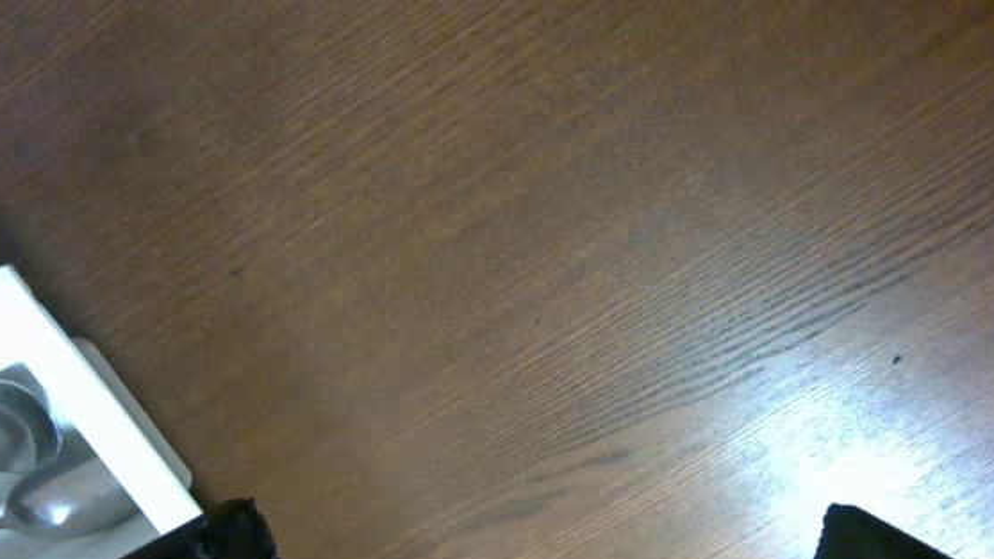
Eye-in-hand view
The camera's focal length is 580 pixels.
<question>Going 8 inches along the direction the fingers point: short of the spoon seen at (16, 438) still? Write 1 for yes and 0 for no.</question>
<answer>0</answer>
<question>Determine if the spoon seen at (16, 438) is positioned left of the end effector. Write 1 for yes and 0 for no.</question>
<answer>1</answer>
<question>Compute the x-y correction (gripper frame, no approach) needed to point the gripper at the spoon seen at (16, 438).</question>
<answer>left 8.6 inches, down 2.9 inches</answer>
